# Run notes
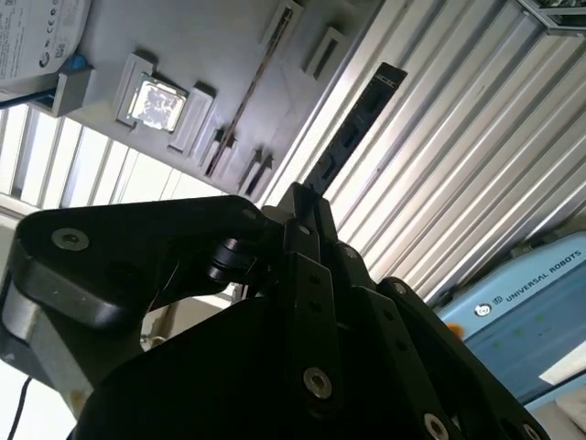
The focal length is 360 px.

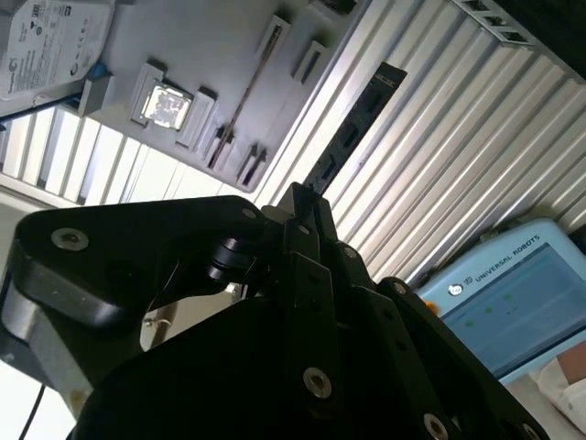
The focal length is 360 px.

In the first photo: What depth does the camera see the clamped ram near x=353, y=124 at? 138 mm
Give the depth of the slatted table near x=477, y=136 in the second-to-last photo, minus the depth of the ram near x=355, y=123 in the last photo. 175 mm
